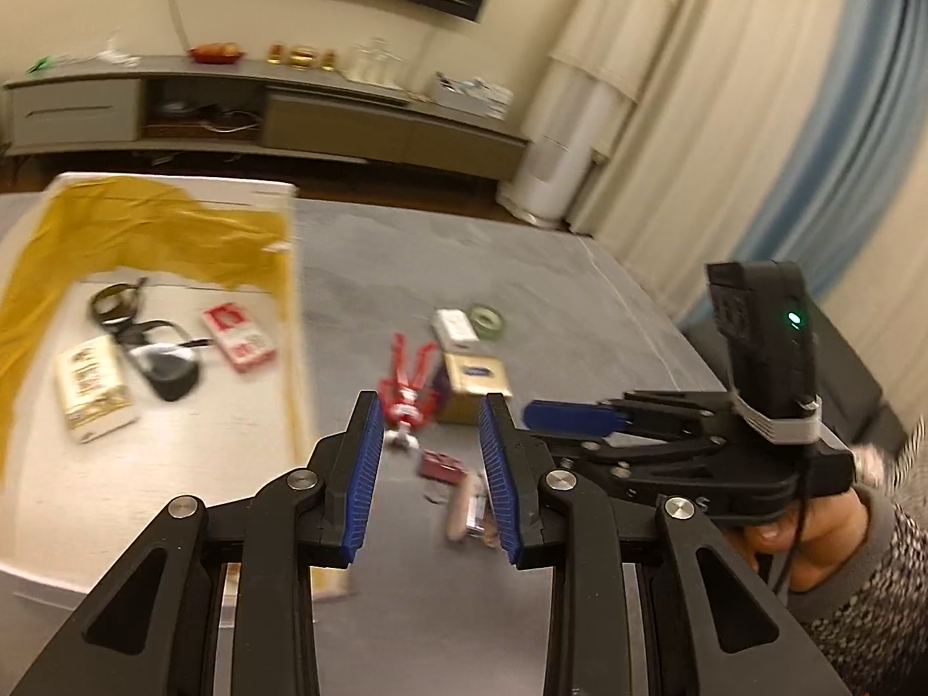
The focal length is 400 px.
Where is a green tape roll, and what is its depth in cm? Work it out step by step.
Pixel: (486, 322)
Edges: (477, 303), (497, 340)
Apparent size = sqrt((497 - 477)^2 + (340 - 303)^2) = 42 px
Actual size ≈ 5.0 cm
Distance from the camera = focal length * actual size / apparent size = 400 * 5.0 / 42 = 47.6 cm
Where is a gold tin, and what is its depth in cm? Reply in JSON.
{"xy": [472, 386], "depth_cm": 31.6}
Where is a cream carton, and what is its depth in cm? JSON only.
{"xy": [93, 389], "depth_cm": 20.6}
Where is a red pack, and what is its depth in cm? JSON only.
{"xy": [236, 336], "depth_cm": 30.9}
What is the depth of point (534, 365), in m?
0.438
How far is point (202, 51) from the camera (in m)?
1.135
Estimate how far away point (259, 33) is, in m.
1.288
